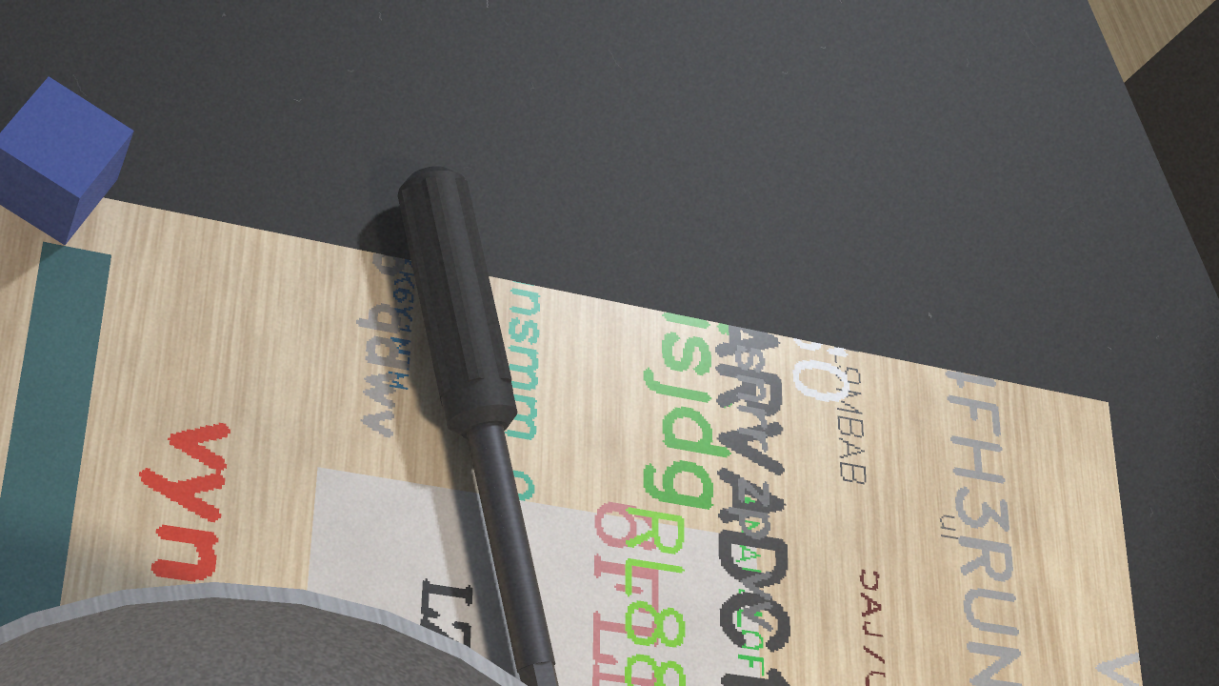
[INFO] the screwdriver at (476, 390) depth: 47.0 cm
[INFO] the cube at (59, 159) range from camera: 44.8 cm
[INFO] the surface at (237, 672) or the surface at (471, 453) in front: The surface at (237, 672)
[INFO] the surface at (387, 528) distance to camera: 46.5 cm
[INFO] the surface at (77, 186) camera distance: 44.7 cm
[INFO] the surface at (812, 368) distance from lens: 53.4 cm
